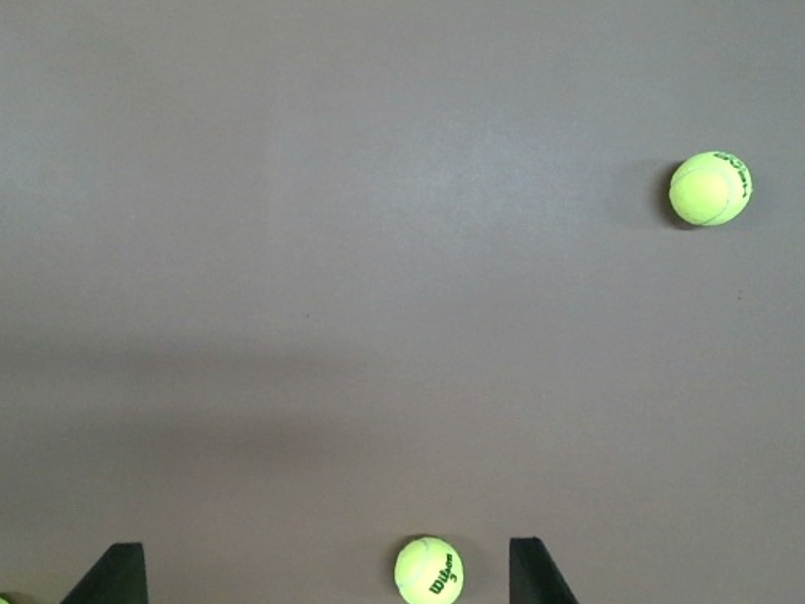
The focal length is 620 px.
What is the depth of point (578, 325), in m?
0.62
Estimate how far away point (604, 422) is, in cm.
63.2
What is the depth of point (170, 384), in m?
0.63
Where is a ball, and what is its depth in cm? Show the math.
Pixel: (711, 186)
Endpoints: (710, 152), (710, 226)
Span in pixels = 226 - 152 = 74 px
Physical span ≈ 6.5 cm
Distance from the camera = focal length × physical span / span in pixels = 620 × 6.5 / 74 = 54.5 cm
